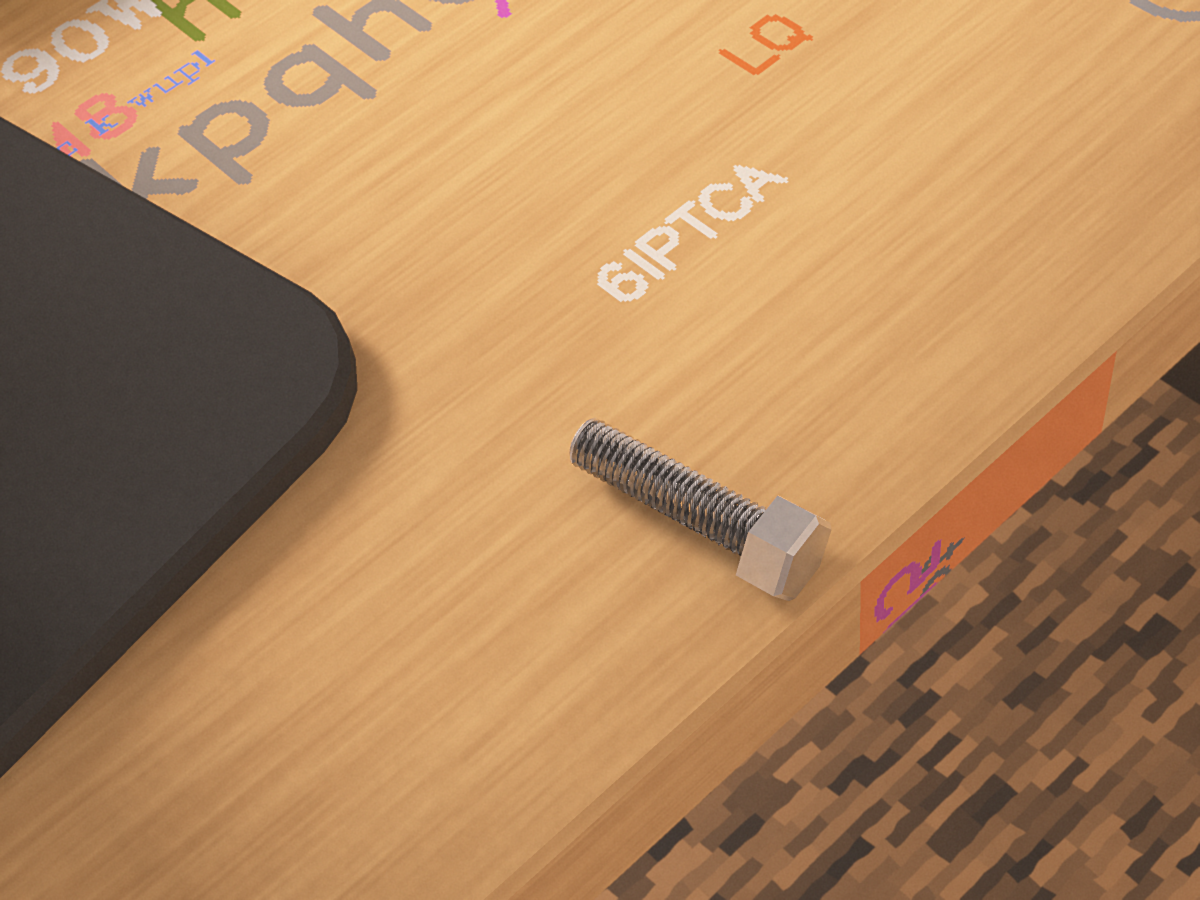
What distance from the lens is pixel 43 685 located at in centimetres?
31.9

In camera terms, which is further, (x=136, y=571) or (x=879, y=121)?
(x=879, y=121)

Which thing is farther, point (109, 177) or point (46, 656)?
point (109, 177)

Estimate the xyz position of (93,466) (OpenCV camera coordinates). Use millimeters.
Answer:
(-95, 3, 346)

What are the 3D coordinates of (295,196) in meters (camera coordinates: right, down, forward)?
(-0.065, -0.054, 0.397)

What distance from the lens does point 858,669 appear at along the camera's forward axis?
4.436 ft

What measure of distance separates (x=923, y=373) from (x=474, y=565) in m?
0.093

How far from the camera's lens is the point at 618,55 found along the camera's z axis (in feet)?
1.355

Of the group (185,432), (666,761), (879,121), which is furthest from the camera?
(879,121)

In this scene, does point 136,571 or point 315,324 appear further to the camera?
point 315,324

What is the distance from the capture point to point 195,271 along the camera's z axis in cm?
37.3

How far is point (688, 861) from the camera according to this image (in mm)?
1278

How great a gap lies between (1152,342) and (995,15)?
0.293 feet

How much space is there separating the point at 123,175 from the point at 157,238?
35 mm

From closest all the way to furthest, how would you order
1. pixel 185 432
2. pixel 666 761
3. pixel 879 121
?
pixel 666 761
pixel 185 432
pixel 879 121

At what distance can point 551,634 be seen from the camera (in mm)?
326

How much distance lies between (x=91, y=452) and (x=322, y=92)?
0.363 feet

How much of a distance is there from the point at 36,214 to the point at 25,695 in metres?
0.117

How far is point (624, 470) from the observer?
33.1 centimetres

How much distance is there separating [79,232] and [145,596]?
94mm

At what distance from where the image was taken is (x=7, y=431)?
35.4cm

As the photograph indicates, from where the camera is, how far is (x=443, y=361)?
36.5 cm

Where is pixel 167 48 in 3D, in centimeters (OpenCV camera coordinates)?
(-10.1, -9.3, 43.1)
